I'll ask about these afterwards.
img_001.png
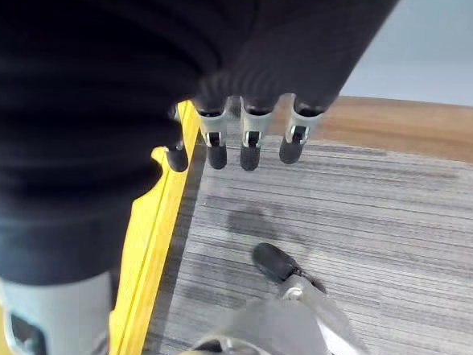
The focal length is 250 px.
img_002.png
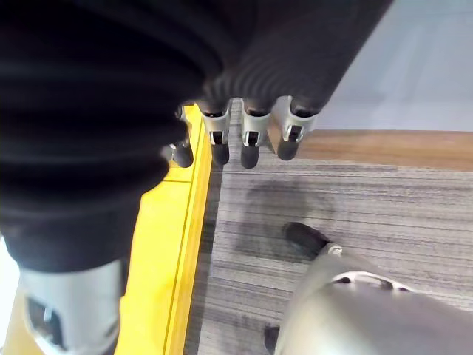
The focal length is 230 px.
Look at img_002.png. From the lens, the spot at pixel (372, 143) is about 48.8 centimetres away.
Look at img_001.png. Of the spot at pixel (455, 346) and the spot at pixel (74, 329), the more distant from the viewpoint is the spot at pixel (455, 346).
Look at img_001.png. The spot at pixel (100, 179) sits 5.9 centimetres from the camera.
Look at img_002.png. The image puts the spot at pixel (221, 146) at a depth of 20.3 centimetres.
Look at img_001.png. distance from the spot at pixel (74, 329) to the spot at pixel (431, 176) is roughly 73.0 centimetres
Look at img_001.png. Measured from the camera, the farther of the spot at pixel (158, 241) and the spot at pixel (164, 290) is the spot at pixel (164, 290).
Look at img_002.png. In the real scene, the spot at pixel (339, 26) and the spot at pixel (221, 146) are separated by 14.5 centimetres, point to point.
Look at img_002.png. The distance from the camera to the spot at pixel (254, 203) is 64.6 centimetres.
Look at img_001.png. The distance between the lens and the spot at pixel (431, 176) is 60.8 centimetres.
